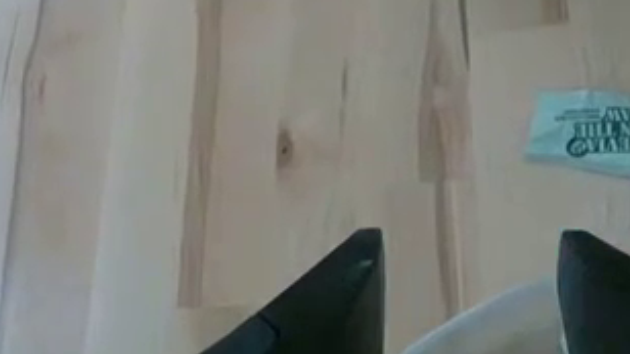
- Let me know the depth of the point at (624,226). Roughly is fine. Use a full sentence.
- Seen from the camera, the point at (624,226) lies at a depth of 9 inches.
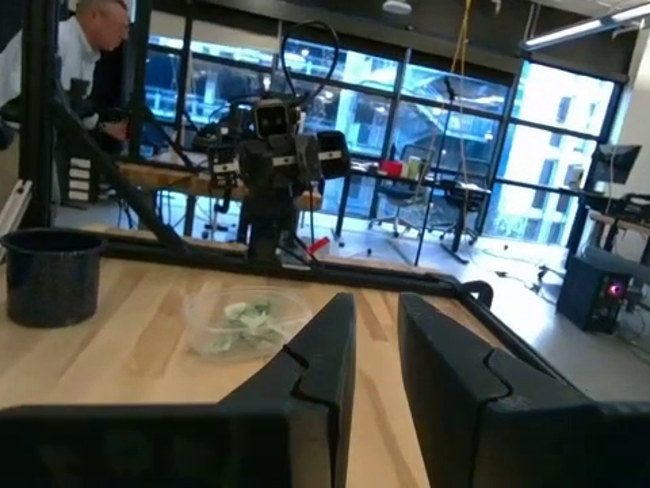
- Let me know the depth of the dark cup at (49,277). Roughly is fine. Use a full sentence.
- Seen from the camera, the dark cup at (49,277) lies at a depth of 19 inches.
